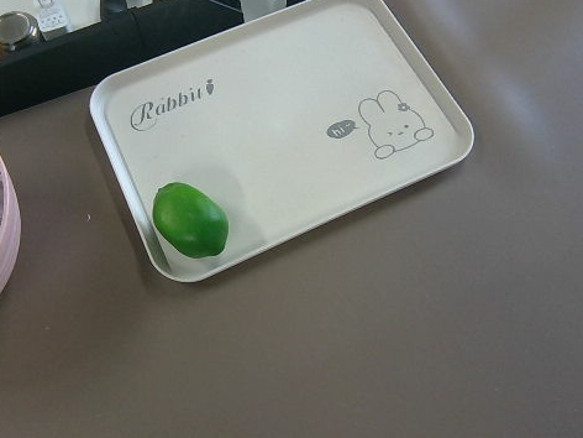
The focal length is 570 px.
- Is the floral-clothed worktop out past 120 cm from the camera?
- I'd need a view that shows the floral-clothed worktop, and this one doesn't.
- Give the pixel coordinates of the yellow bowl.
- I don't see any yellow bowl in this image.
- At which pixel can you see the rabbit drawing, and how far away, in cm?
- (x=392, y=128), 53.2 cm
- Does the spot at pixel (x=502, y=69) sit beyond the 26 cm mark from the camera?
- yes
